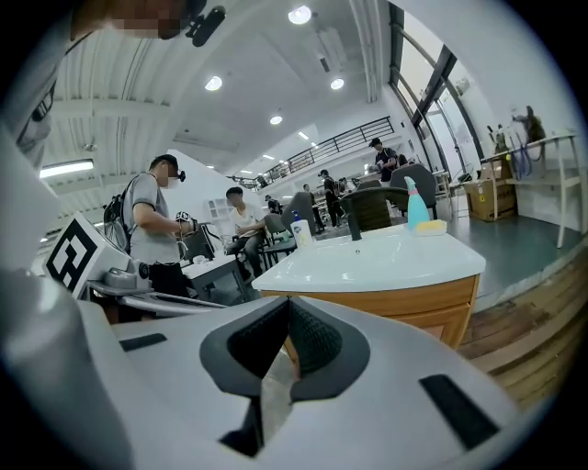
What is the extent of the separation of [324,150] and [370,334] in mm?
6844

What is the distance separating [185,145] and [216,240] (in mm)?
5489

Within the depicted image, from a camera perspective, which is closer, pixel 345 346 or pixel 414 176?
pixel 345 346

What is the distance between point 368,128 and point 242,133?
5496 millimetres

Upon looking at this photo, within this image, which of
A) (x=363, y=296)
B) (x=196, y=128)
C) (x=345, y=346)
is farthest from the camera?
(x=196, y=128)

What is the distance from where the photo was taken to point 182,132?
4.074m

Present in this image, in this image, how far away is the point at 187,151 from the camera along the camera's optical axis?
15.432 ft

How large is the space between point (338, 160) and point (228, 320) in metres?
6.493

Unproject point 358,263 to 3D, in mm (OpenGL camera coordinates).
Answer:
(184, -95, -359)

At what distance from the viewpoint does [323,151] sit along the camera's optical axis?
18.689ft

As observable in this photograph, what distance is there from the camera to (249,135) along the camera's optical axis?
5.470m

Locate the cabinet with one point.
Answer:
(432,308)

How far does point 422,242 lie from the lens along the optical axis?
1.028 ft

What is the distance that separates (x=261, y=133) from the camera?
5549mm

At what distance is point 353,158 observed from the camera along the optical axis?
513.4cm

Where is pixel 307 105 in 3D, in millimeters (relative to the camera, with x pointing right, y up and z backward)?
(596, 5218, -4585)

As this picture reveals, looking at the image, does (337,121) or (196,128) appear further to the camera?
(337,121)

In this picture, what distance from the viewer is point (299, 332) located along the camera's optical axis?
0.278 ft
